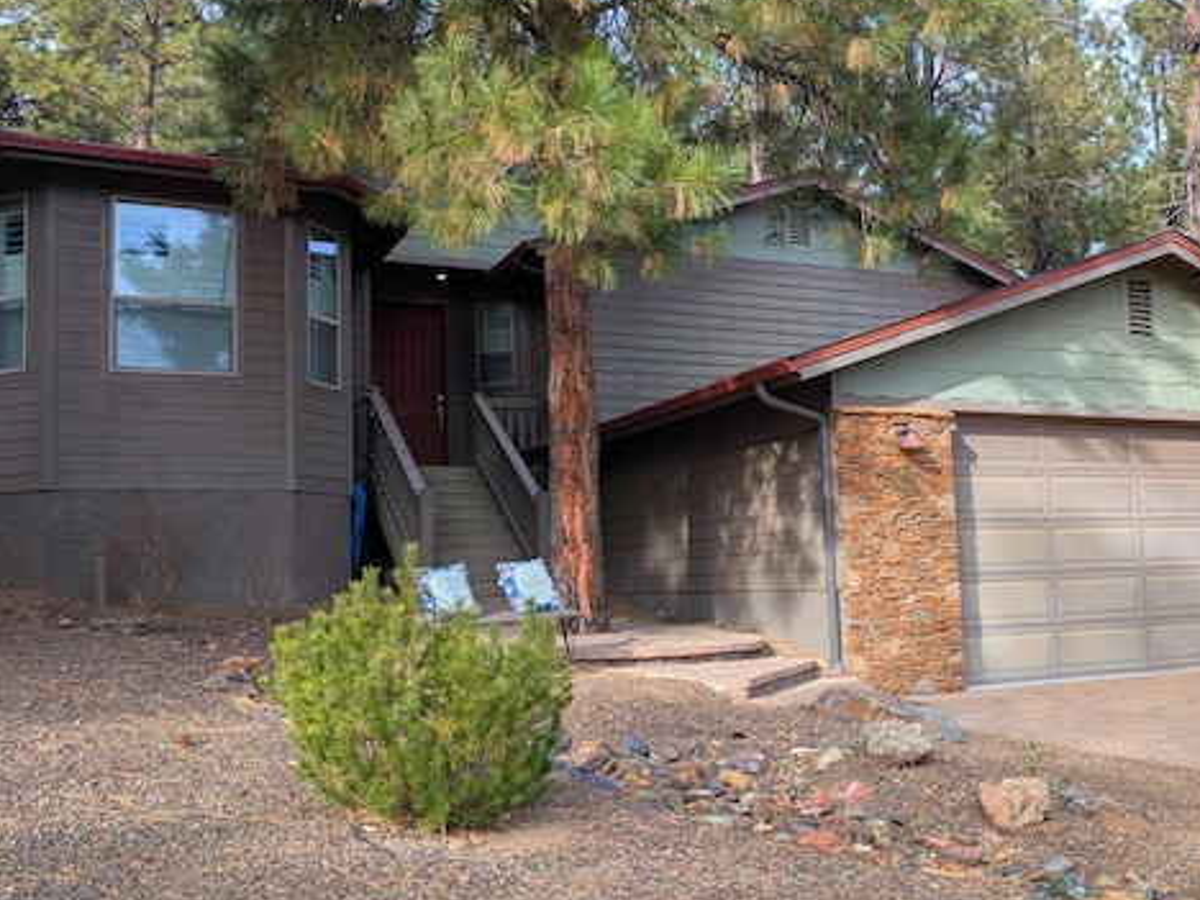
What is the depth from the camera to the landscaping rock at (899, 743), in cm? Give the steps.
Opposite edges: (862, 735), (935, 748)
Real size across the line of sight ≈ 35.4 cm
Size in pixels = √((935 − 862)² + (748 − 735)²) = 74 px
Focal length ≈ 1190 px
Depth = focal length × real size ÷ size in pixels = 1190 × 35.4 ÷ 74 = 569.3 cm
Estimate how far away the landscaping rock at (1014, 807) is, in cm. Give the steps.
Opposite edges: (977, 802), (1052, 802)
Real size across the line of sight ≈ 30.1 cm
Size in pixels = 1052 − 977 = 75 px
Depth = focal length × real size ÷ size in pixels = 1190 × 30.1 ÷ 75 = 477.6 cm
